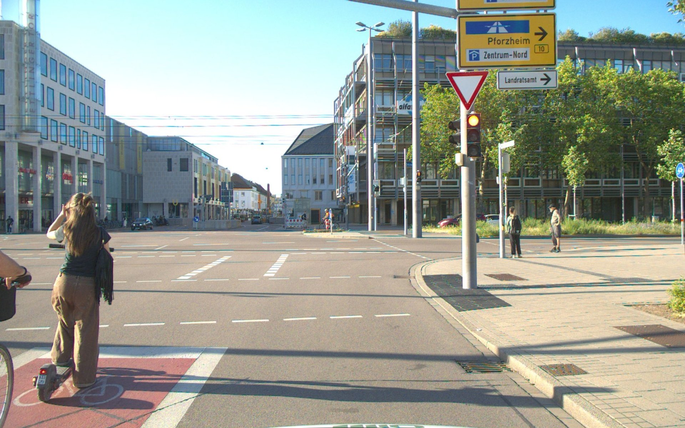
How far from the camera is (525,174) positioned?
6942 cm

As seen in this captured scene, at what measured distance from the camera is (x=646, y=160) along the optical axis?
69.7m

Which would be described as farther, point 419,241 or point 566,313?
point 419,241

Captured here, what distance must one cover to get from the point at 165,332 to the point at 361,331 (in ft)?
8.10

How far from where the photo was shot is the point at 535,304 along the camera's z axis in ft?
29.5

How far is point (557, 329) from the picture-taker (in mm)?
7220

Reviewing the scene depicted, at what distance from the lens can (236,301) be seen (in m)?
9.62

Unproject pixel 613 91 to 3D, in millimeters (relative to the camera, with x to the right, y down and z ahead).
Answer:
(25730, -11029, 55897)

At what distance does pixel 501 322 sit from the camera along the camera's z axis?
7.81m

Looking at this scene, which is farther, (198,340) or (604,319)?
(604,319)

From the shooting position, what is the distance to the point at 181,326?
7497mm

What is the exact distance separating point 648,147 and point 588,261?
47890mm

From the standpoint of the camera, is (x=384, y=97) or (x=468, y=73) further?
(x=384, y=97)

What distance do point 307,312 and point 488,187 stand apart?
62319 millimetres

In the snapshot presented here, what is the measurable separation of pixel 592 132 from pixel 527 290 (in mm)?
49369

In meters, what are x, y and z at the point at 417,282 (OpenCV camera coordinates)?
(1.50, 1.48, 12.42)

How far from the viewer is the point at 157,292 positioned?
10644mm

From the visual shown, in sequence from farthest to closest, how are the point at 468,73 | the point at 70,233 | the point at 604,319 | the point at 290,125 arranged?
1. the point at 290,125
2. the point at 468,73
3. the point at 604,319
4. the point at 70,233

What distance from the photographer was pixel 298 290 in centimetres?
1085

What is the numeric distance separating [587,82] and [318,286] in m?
54.2

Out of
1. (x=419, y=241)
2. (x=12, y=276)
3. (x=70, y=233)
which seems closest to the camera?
(x=12, y=276)

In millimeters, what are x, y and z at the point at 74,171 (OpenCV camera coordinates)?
(-35882, -4837, 75416)

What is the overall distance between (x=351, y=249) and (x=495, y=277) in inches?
378
